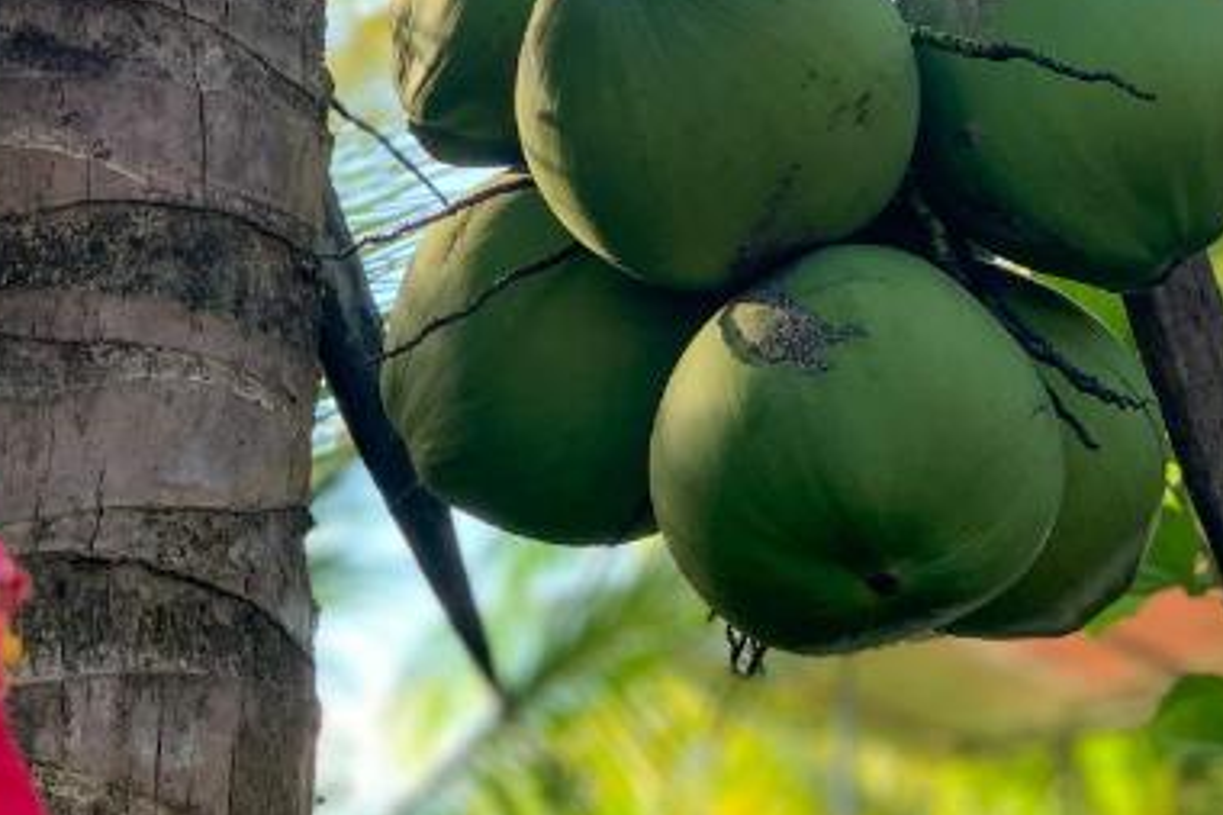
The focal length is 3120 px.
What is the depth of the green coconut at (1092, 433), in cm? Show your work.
Endpoints: (1045, 285), (1016, 642)
True size ≈ 18.3 cm
Apparent size = √((1045 − 1016)² + (642 − 285)²) = 358 px
Distance = focal length × true size ÷ apparent size = 3120 × 18.3 ÷ 358 = 159.5 cm
